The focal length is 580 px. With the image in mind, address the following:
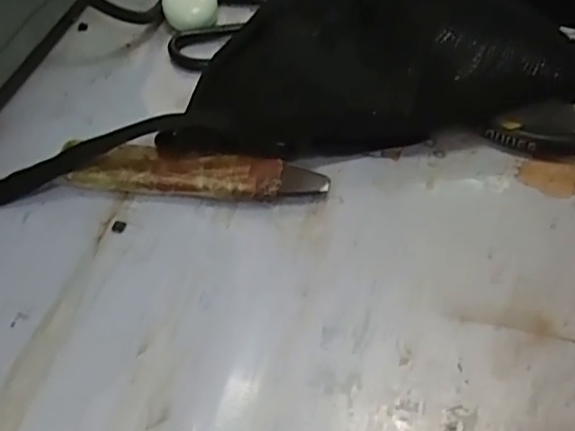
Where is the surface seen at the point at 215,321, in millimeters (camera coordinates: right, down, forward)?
(-41, 61, 335)

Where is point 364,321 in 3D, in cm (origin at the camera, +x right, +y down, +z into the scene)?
(4.5, 6.1, 33.4)

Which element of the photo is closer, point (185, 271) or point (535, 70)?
point (185, 271)

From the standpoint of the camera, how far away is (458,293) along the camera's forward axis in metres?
0.34

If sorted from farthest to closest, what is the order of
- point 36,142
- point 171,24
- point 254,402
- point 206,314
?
point 171,24 > point 36,142 > point 206,314 > point 254,402

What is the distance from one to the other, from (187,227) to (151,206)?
3.3 centimetres

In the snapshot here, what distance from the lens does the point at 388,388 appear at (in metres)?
0.31

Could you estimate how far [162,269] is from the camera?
1.172 feet

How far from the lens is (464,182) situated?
397 mm

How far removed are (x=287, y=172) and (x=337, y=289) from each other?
0.09m

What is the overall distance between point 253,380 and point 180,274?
0.08 metres

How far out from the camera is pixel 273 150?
15.88 inches

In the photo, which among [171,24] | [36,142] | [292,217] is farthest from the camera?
[171,24]

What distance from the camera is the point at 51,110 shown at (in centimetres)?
45.2

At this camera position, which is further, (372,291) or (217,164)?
(217,164)

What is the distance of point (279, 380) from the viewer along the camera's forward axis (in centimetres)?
31.5

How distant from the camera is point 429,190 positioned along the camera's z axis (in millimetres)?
395

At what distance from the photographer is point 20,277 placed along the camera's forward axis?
0.36m

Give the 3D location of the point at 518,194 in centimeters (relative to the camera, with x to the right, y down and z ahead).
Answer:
(15.3, -1.4, 38.4)

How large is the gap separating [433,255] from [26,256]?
0.26 metres

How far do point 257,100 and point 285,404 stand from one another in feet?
0.66

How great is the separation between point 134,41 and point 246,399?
1.120 ft

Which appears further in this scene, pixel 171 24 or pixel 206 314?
pixel 171 24
